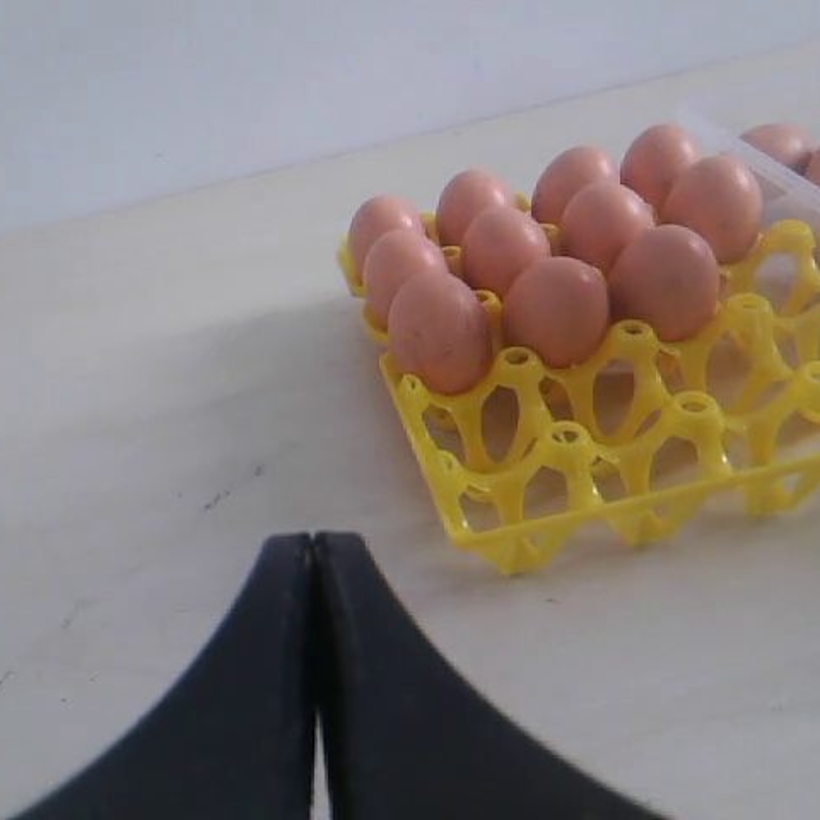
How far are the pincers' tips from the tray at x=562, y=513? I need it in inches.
7.8 in
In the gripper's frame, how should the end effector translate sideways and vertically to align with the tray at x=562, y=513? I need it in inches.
right by 3.5 in, down by 3.1 in
